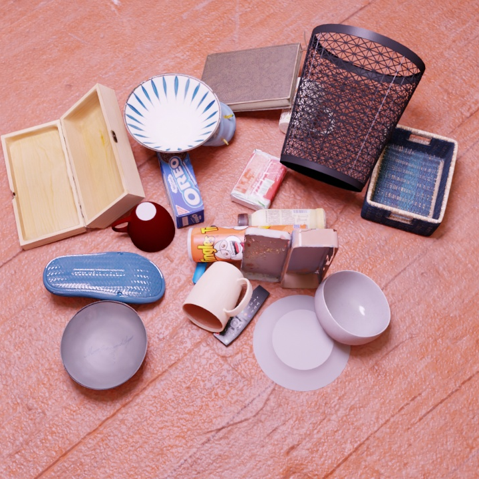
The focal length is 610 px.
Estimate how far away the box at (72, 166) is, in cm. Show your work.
Edge pixels: (72, 106), (106, 227)
Actual size ≈ 24.0 cm
Size in the image = √((106 - 72)² + (227 - 106)²) = 126 px
Distance from the camera = focal length × actual size / size in the image = 610 × 24.0 / 126 = 116.2 cm
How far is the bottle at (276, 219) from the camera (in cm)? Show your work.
Edge pixels: (238, 218), (325, 218)
Actual size ≈ 16.2 cm
Size in the image = 325 - 238 = 87 px
Distance from the camera = focal length × actual size / size in the image = 610 × 16.2 / 87 = 113.6 cm
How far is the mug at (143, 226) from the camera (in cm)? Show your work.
Edge pixels: (111, 225), (175, 231)
Actual size ≈ 11.7 cm
Size in the image = √((175 - 111)² + (231 - 225)²) = 64 px
Distance from the camera = focal length × actual size / size in the image = 610 × 11.7 / 64 = 111.5 cm
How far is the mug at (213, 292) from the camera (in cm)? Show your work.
Edge pixels: (239, 270), (194, 324)
Actual size ≈ 12.2 cm
Size in the image = √((239 - 194)² + (324 - 270)²) = 70 px
Distance from the camera = focal length × actual size / size in the image = 610 × 12.2 / 70 = 106.3 cm
